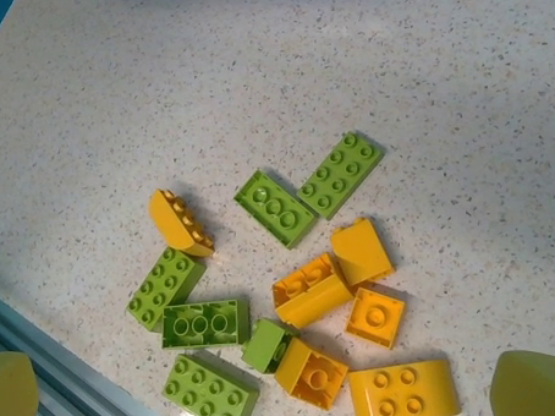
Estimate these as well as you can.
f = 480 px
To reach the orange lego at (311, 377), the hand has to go right.
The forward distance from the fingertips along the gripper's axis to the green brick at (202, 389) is 17.3 centimetres.
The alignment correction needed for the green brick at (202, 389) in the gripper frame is 3.9 centimetres to the left and 19.6 centimetres down.
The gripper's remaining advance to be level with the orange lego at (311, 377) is 15.4 centimetres.
